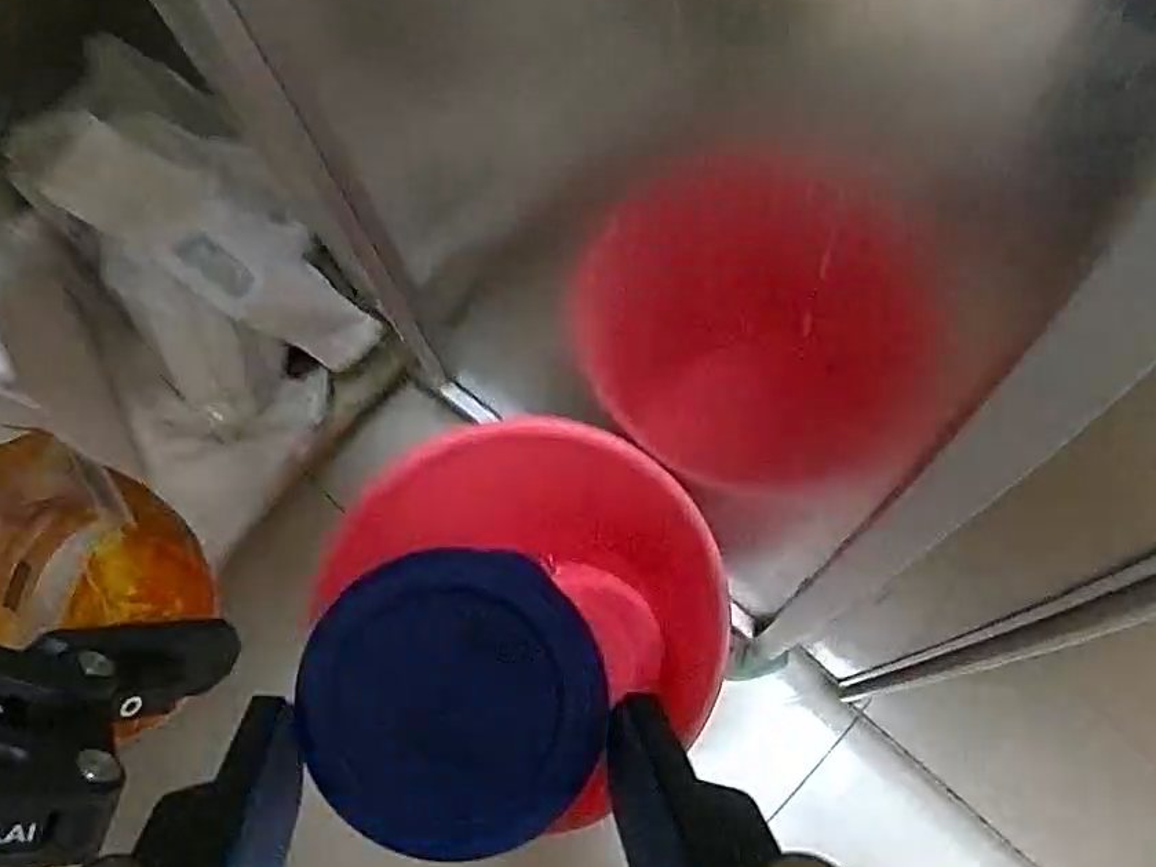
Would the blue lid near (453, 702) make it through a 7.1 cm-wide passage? Yes.
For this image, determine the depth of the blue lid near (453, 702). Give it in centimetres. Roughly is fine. Roughly 12 cm.
